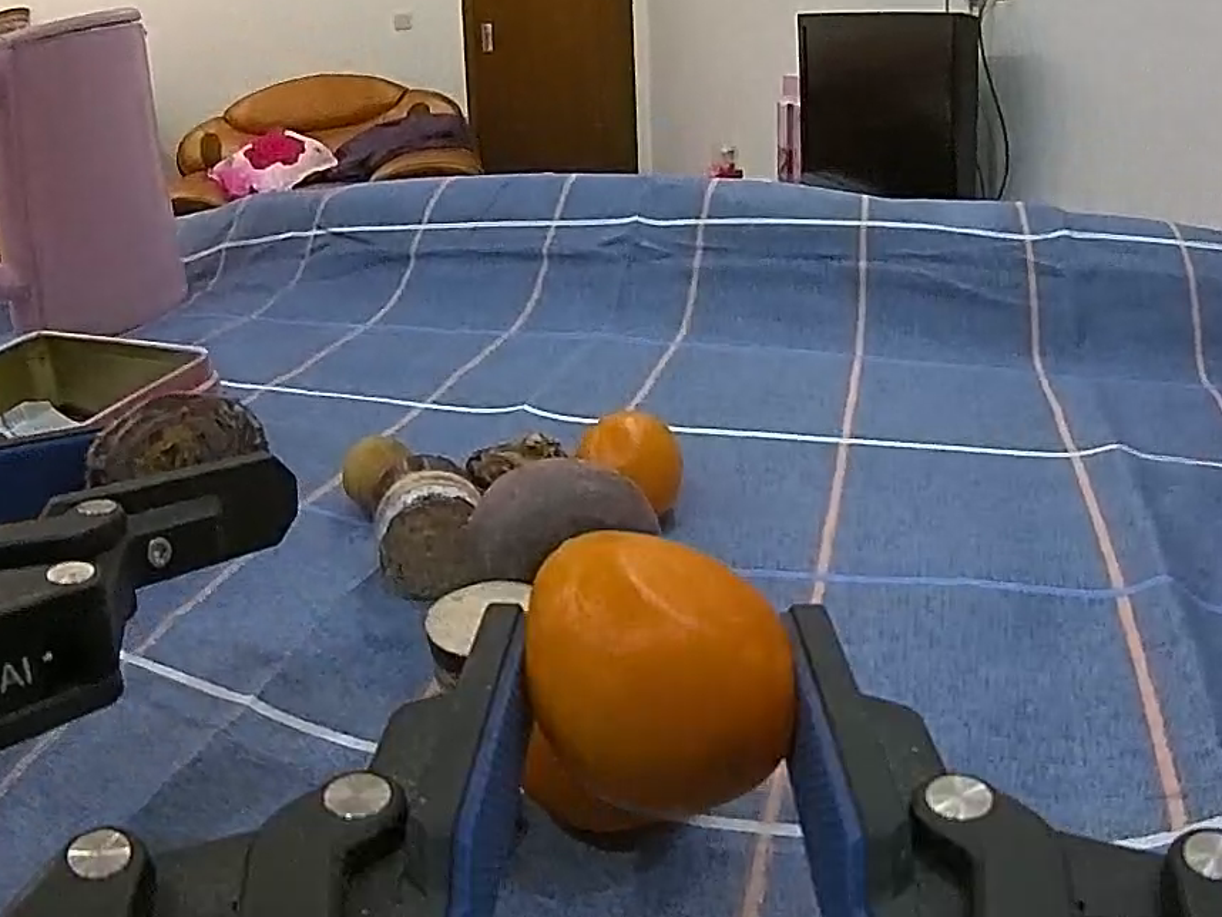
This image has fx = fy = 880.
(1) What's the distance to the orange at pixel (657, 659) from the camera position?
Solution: approx. 3.8 in
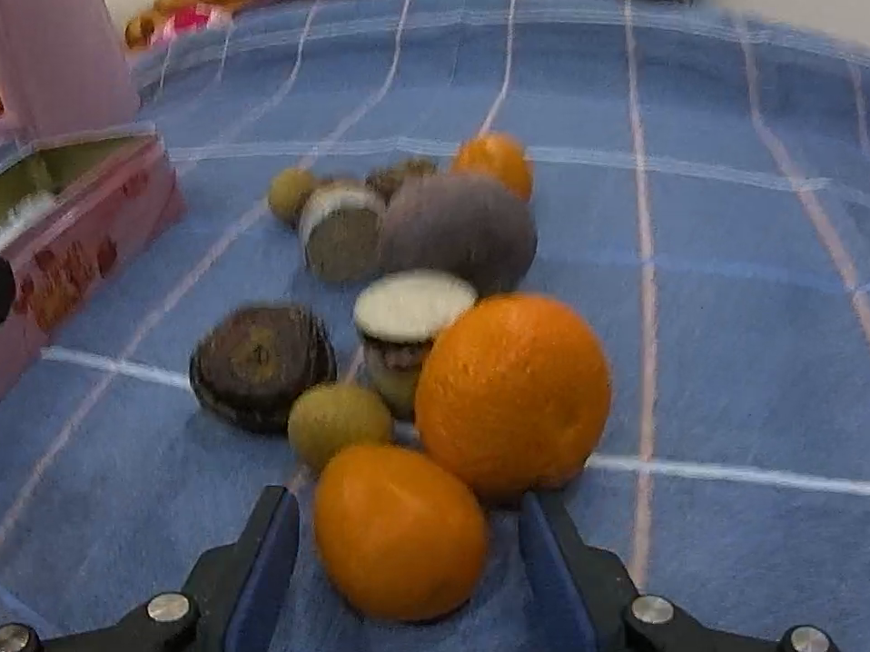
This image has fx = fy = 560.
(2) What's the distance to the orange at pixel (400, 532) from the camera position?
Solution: approx. 3.9 in
